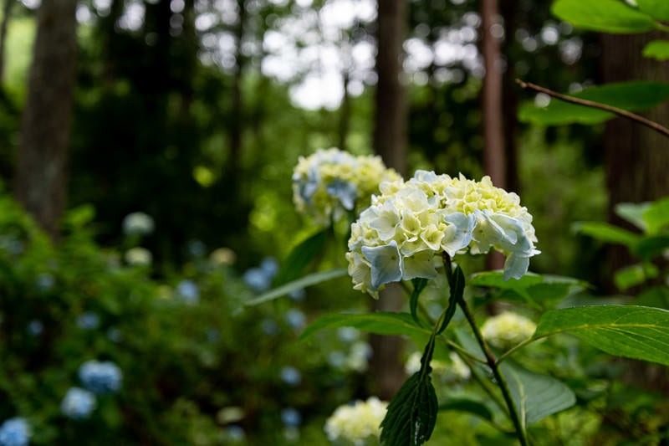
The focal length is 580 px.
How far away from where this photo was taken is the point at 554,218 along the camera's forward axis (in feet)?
44.2

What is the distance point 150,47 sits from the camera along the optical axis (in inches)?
280

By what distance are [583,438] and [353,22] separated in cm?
1014

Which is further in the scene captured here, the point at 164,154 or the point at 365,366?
the point at 164,154

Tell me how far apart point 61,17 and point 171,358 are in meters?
3.43

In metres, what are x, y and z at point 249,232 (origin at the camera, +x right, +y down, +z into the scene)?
(-1.14, 0.12, 7.75)

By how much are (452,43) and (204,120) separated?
3.49 metres

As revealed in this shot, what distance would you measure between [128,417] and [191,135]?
4.69 meters

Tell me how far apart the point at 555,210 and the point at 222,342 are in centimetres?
1230

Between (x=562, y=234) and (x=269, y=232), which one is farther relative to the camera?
(x=562, y=234)

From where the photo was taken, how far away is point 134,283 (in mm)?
2891

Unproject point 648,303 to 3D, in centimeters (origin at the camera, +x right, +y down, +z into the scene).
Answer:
(59, 15, 109)

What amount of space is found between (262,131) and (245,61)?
59.5 inches

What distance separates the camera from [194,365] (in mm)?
3457

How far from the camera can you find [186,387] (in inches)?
134

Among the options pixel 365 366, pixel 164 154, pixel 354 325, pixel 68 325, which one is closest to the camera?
pixel 354 325

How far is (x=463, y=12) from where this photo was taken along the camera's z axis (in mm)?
7465

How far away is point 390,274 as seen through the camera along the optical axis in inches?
24.1

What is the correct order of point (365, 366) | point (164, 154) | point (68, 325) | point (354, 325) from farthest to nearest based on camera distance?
1. point (164, 154)
2. point (365, 366)
3. point (68, 325)
4. point (354, 325)

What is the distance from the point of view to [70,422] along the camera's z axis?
95.3 inches

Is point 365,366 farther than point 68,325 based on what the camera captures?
Yes

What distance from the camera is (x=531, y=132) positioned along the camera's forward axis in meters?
8.59

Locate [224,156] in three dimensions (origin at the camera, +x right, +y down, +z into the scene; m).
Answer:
(-1.65, -0.99, 8.63)
